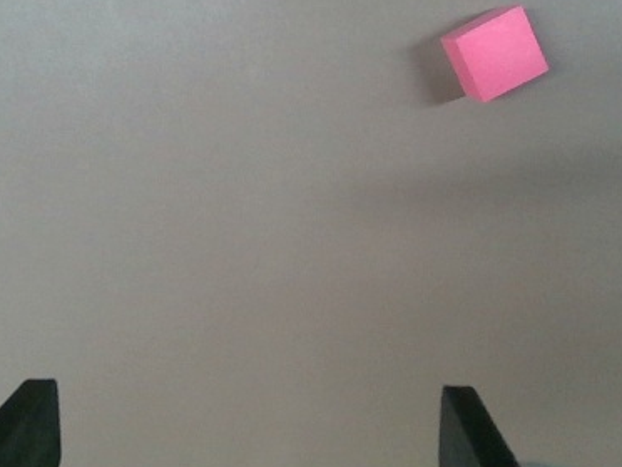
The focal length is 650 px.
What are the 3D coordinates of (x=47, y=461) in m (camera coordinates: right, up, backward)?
(-0.059, -0.051, -0.148)

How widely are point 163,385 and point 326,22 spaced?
0.403 m

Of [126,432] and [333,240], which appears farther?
[126,432]

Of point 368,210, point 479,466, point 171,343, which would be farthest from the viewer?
point 171,343

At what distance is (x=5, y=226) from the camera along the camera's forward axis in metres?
0.633

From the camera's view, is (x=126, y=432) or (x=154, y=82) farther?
(x=126, y=432)

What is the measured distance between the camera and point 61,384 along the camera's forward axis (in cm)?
68.6

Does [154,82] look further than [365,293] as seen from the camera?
No

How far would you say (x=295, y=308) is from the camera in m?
0.660

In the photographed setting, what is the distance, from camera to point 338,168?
2.018ft

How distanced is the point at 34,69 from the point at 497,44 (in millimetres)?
416

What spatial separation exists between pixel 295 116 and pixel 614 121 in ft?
0.974

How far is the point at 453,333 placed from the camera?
0.668 metres

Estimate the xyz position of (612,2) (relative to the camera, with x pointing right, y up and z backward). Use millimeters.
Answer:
(270, 207, -569)

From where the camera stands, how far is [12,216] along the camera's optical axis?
0.630m

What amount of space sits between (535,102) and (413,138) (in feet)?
0.382

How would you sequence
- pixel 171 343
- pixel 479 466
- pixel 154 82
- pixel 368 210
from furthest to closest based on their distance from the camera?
pixel 171 343 > pixel 368 210 > pixel 154 82 > pixel 479 466

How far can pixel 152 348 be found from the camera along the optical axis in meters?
0.673

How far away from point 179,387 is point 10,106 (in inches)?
12.94

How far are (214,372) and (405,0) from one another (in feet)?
1.352

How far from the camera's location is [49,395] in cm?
14.6

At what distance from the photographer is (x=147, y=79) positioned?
1.933 ft

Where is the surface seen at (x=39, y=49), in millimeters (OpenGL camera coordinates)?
(-253, 171, -580)
